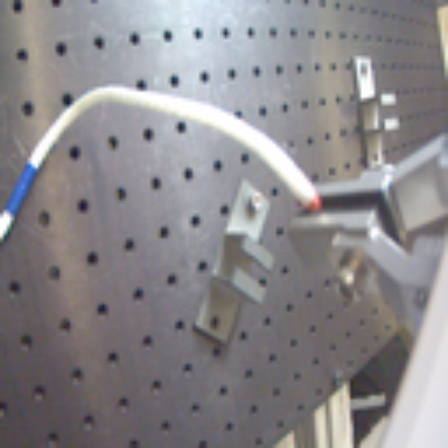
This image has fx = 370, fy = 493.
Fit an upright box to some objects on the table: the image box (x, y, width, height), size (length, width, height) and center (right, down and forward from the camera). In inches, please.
- metal bracket: [196, 182, 77, 161]; [3.5, 1.3, 1.1]; [0.5, 0.9, 10.3] in

